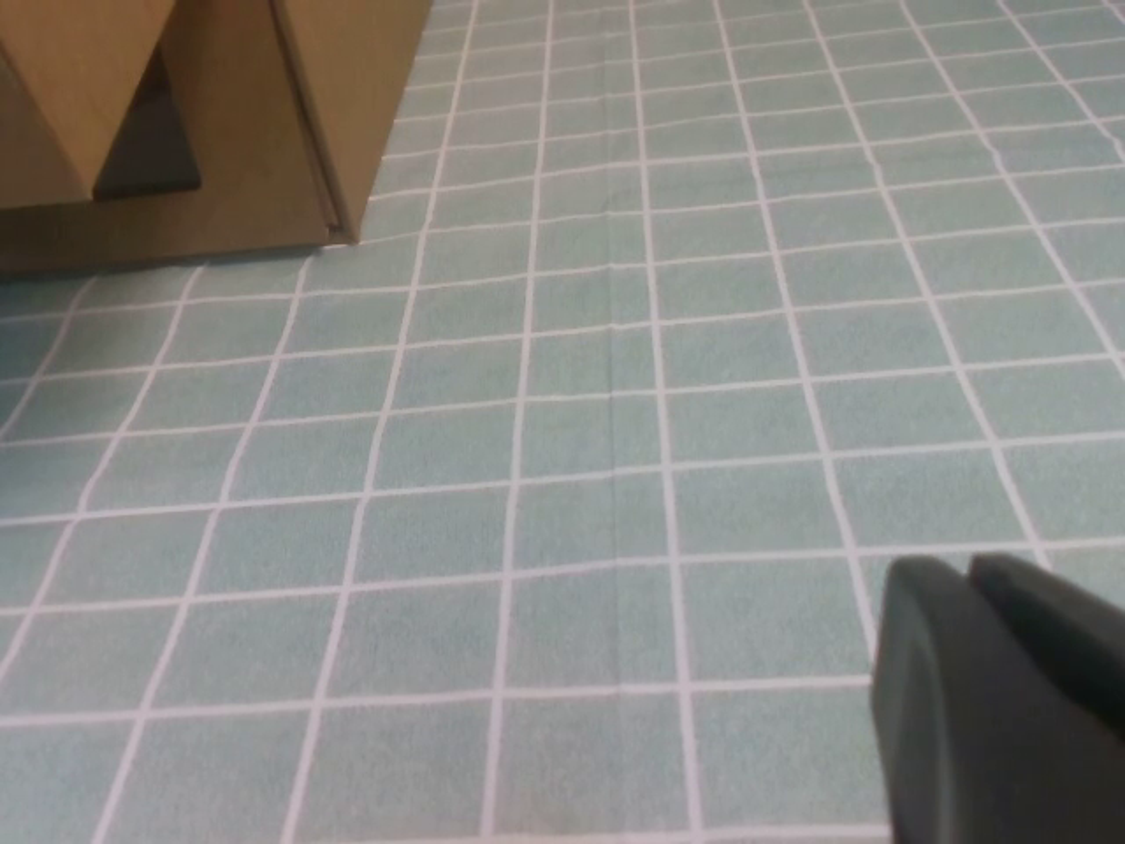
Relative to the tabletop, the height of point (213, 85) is 0.08 meters.
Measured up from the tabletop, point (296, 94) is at 0.07 meters.
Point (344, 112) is 0.04 meters above the tabletop.
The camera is 0.22 meters above the tabletop.
